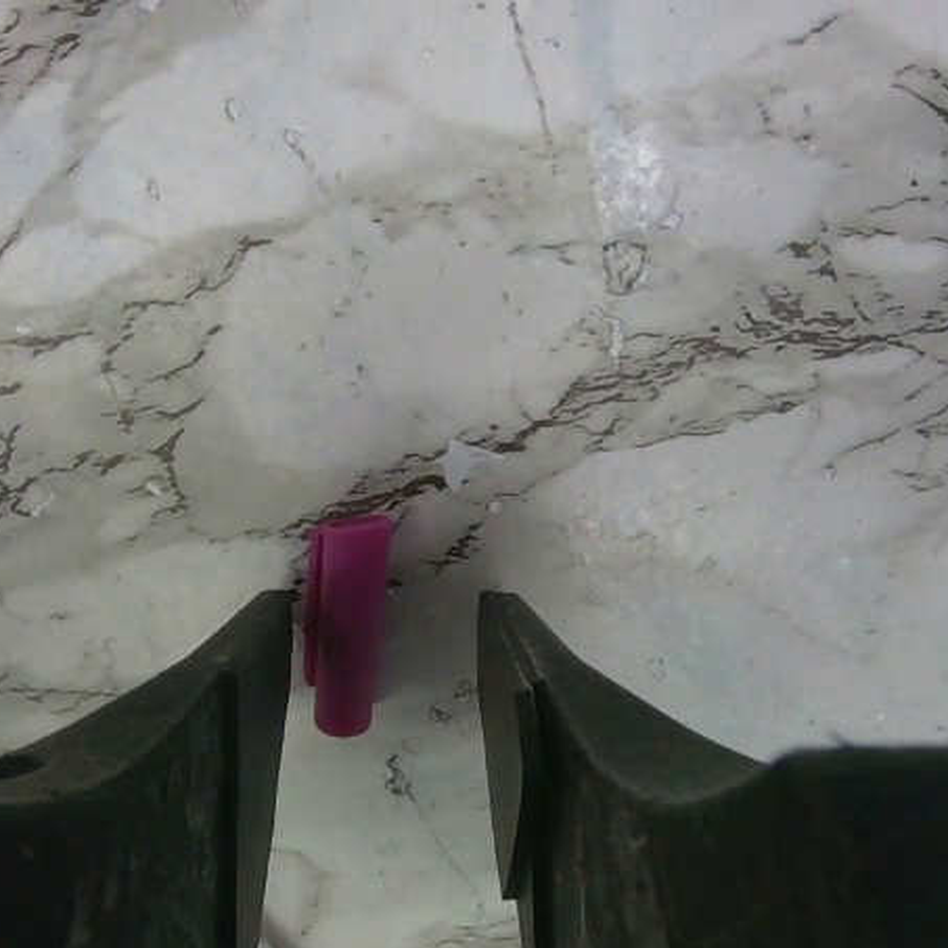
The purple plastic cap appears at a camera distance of 14.6 centimeters.
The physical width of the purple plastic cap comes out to 1.4 centimeters.
